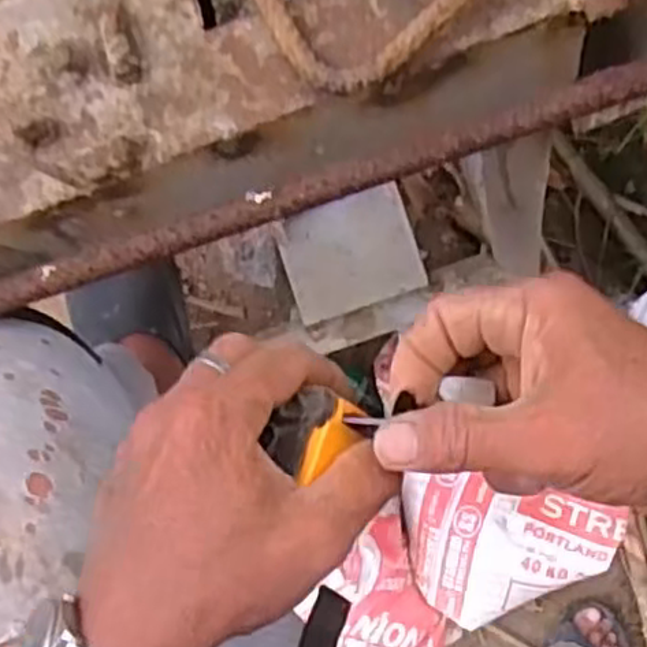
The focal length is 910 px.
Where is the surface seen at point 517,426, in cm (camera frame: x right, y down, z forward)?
(6.5, 3.4, 29.6)

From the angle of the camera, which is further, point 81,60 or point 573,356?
point 81,60

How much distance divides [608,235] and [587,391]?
1.041 m

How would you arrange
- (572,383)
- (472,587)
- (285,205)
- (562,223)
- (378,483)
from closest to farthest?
(572,383) → (378,483) → (285,205) → (472,587) → (562,223)

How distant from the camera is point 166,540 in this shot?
30.9 centimetres

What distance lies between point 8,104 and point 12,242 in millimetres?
65

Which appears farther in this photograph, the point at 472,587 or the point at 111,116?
the point at 472,587

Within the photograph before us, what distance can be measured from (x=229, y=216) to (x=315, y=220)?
532 millimetres

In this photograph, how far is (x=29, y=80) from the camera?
18.48 inches

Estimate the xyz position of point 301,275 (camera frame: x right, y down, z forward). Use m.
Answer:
(-0.021, -0.048, 0.991)

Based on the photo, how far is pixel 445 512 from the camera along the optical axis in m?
1.134

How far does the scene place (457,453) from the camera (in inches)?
12.15

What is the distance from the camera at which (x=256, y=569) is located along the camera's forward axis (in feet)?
0.984

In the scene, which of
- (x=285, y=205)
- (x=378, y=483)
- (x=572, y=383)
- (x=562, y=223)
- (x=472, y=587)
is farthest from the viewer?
(x=562, y=223)

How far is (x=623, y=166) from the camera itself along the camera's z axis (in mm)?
1301

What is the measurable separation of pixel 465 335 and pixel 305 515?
0.089 m

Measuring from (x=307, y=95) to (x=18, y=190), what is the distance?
0.479ft

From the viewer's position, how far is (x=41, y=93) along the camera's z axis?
1.532 ft

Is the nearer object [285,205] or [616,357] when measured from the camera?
[616,357]

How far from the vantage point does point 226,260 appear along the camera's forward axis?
1428 mm

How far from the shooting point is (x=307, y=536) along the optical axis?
0.305 meters

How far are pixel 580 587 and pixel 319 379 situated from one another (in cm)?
103.0

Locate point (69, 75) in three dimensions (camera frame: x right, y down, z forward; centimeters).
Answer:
(-11.7, -11.4, 46.2)
